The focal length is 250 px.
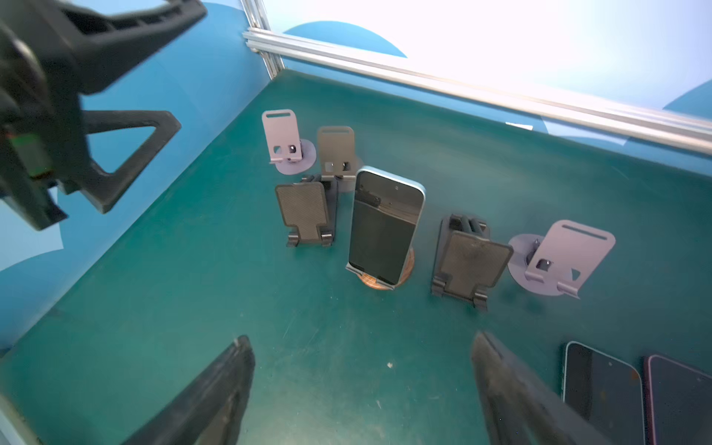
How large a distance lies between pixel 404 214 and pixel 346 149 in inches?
7.16

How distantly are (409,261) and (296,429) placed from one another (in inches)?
9.07

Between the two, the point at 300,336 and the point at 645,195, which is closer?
the point at 300,336

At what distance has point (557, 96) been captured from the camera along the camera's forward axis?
0.39 m

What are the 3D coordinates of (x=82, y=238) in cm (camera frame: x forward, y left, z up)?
(39.4, 43.6, -5.1)

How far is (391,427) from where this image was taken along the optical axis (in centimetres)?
27.8

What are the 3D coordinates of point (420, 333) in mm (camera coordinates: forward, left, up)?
(321, -81, -156)

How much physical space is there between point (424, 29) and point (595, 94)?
11.68 inches

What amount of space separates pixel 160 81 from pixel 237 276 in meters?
0.36

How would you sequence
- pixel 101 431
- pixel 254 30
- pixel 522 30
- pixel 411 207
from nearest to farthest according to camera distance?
pixel 411 207 → pixel 101 431 → pixel 522 30 → pixel 254 30

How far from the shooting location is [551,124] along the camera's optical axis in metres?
0.47

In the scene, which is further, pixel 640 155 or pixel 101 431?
pixel 640 155

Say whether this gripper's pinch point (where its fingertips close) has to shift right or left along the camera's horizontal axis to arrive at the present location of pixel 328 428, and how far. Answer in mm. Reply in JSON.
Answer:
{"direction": "left", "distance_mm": 33}

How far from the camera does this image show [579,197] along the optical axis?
398mm

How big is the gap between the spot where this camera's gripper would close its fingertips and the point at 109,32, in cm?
14.8

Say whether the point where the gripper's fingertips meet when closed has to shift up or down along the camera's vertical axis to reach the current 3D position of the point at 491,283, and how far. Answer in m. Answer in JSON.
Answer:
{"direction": "down", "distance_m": 0.038}

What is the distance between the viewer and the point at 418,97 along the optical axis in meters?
0.54

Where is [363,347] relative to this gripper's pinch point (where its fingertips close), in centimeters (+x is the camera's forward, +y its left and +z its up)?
(22.5, -0.8, -12.0)

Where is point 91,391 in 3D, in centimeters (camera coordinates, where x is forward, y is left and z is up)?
(31.9, 34.0, -22.3)

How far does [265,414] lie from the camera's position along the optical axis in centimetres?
29.3

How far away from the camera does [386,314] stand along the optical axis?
336 millimetres

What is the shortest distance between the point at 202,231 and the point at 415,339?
37.5 centimetres

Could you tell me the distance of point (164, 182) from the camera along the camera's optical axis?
18.92 inches

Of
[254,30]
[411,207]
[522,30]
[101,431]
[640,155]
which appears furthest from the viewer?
[254,30]

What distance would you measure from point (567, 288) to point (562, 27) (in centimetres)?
34.3

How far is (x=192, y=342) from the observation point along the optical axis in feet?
1.11
